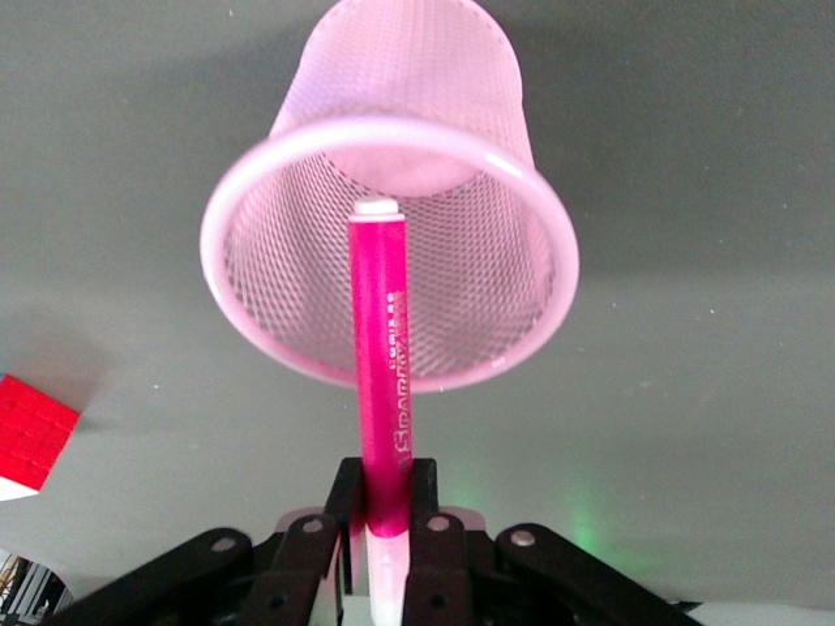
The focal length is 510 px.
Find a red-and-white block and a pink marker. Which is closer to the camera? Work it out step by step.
Red-and-white block: at (35, 424), depth: about 34.3 cm
Pink marker: at (375, 224), depth: about 11.5 cm
Depths: 11.5 < 34.3
Closer: pink marker
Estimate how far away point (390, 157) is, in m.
0.199
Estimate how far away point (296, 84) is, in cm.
13.2
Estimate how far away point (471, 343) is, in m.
0.156
